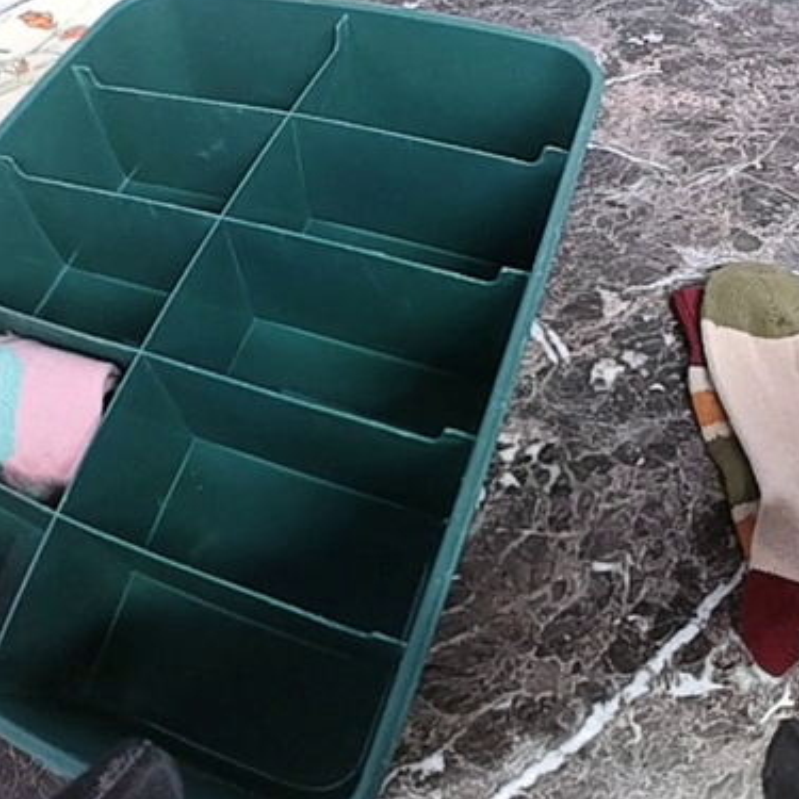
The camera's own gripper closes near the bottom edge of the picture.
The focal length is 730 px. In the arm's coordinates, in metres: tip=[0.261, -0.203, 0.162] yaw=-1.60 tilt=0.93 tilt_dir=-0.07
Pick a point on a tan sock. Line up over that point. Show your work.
Tan sock: pixel (789, 376)
Spot straight below the gripper: (446, 775)
Gap right in the image ≈ 0.145 m
Gap up in the image ≈ 0.150 m
Image right, in the arm's axes = (cos(yaw), sin(yaw)) = (cos(-1.60), sin(-1.60)) = (-0.029, -1.000)
Image up, in the arm's axes = (-sin(yaw), cos(yaw)) = (1.000, -0.029)
Move = gap right × image right + gap up × image up = 0.145 × (-0.029, -1.000) + 0.150 × (1.000, -0.029) = (0.146, -0.149) m
Goal = tip + move = (0.261, -0.203) + (0.146, -0.149) = (0.407, -0.352) m
Distance to move = √(0.146² + (-0.149)²) = 0.209 m
Lined up before moving (within 0.02 m)? 0.209 ≥ 0.02, so no
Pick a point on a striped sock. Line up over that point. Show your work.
Striped sock: pixel (780, 606)
Spot straight below the gripper: (446, 775)
Gap right in the image ≈ 0.122 m
Gap up in the image ≈ 0.053 m
Image right, in the arm's axes = (cos(yaw), sin(yaw)) = (cos(-1.60), sin(-1.60)) = (-0.029, -1.000)
Image up, in the arm's axes = (-sin(yaw), cos(yaw)) = (1.000, -0.029)
Move = gap right × image right + gap up × image up = 0.122 × (-0.029, -1.000) + 0.053 × (1.000, -0.029) = (0.049, -0.124) m
Goal = tip + move = (0.261, -0.203) + (0.049, -0.124) = (0.310, -0.327) m
Distance to move = √(0.049² + (-0.124)²) = 0.133 m
Lined up before moving (within 0.02 m)? 0.133 ≥ 0.02, so no
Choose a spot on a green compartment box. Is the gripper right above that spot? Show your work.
Green compartment box: pixel (284, 205)
Spot straight below the gripper: (446, 775)
Gap right in the image ≈ -0.070 m
Gap up in the image ≈ 0.220 m
Image right, in the arm's axes = (cos(yaw), sin(yaw)) = (cos(-1.60), sin(-1.60)) = (-0.029, -1.000)
Image up, in the arm's axes = (-sin(yaw), cos(yaw)) = (1.000, -0.029)
Move = gap right × image right + gap up × image up = -0.070 × (-0.029, -1.000) + 0.220 × (1.000, -0.029) = (0.222, 0.064) m
Goal = tip + move = (0.261, -0.203) + (0.222, 0.064) = (0.483, -0.139) m
Distance to move = √(0.222² + 0.064²) = 0.231 m
Lined up (within 0.02 m)? 0.231 ≥ 0.02, so no
